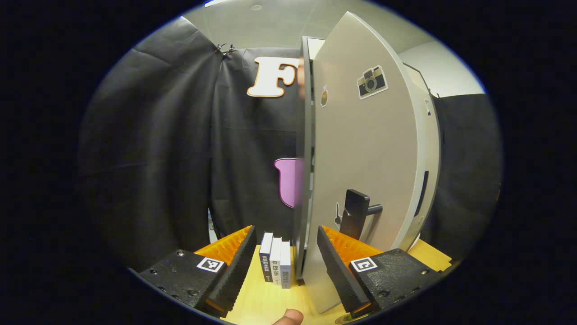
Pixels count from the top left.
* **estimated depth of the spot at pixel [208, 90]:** 50 cm.
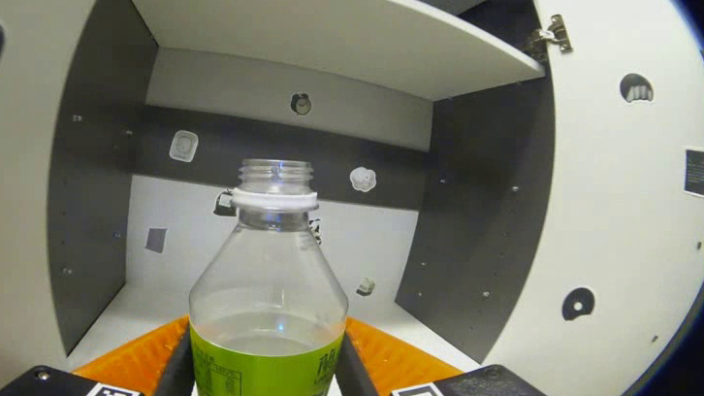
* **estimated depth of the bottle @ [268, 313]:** 9 cm.
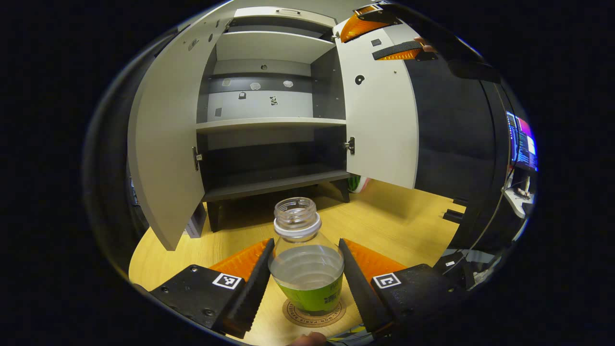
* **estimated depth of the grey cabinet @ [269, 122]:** 37 cm.
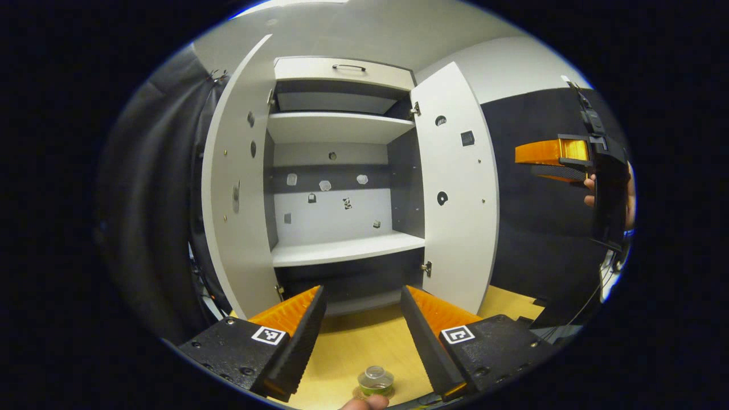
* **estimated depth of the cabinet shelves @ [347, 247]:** 55 cm.
